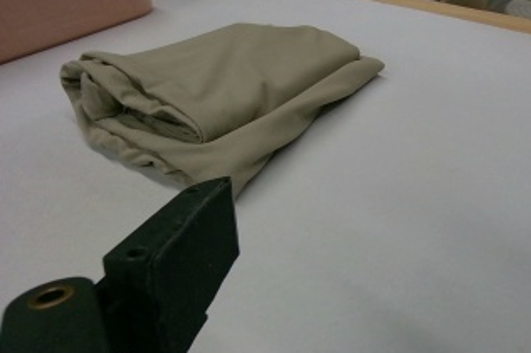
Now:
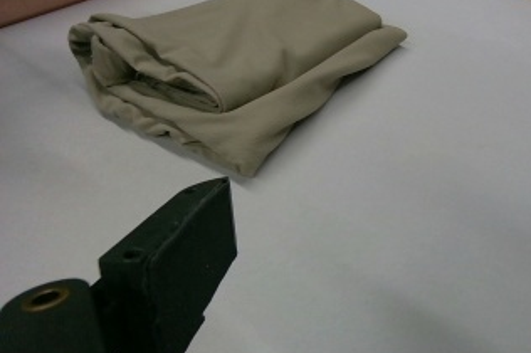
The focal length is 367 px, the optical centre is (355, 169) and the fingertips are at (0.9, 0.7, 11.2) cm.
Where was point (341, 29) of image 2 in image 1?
[320, 61]
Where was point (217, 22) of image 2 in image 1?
[202, 57]
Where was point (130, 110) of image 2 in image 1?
[116, 141]
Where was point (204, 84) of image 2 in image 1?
[185, 117]
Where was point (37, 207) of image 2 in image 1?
[21, 237]
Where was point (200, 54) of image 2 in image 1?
[184, 88]
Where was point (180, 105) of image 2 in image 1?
[164, 136]
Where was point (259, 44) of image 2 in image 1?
[241, 77]
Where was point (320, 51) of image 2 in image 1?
[299, 82]
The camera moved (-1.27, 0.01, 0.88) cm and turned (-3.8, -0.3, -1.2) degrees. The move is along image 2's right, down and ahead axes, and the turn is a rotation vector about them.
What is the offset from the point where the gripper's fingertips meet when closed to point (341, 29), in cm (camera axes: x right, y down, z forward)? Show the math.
In image 1: (320, 61)
Lens distortion: small
With the camera's turn undone = (320, 61) rotated by (3.8, 0.3, 1.2) degrees = (324, 33)
Parallax in x = 324 - 341 = -17 px
Pixels from centre = 324 - 355 = -31 px
Depth = (focal length × move right - pixels from centre × move ahead) / parallax = (367 × (-1.27) - (-31) × 0.88) / (-17) = (-466.09 - (-27.28)) / (-17) = -438.81 / (-17) = 25.8 cm
Right of the camera = (x - centre x) × depth / focal length = (341 - 355) × 25.8 / 367 = -1.0 cm
Down from the camera = (y - centre y) × depth / focal length = (29 - 169) × 25.8 / 367 = -9.8 cm
From the fingertips = (right, down, depth) - fingertips = (-1.0, -9.8, 25.8) - (0.9, 0.7, 11.2) = (-1.9, -10.5, 14.6) cm
Between the fingers? no
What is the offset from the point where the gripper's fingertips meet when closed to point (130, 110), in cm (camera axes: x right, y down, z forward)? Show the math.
In image 1: (116, 141)
Lens distortion: small
With the camera's turn undone = (116, 141) rotated by (3.8, 0.3, 1.2) degrees = (118, 111)
Parallax in x = 118 - 130 = -12 px
Pixels from centre = 118 - 355 = -237 px
Depth = (focal length × move right - pixels from centre × move ahead) / parallax = (367 × (-1.27) - (-237) × 0.88) / (-12) = (-466.09 - (-208.56)) / (-12) = -257.53 / (-12) = 21.5 cm
Right of the camera ≈ -13.4 cm
Down from the camera ≈ -3.5 cm
From the fingertips = (right, down, depth) - fingertips = (-13.4, -3.5, 21.5) - (0.9, 0.7, 11.2) = (-14.3, -4.2, 10.3) cm
Between the fingers? no
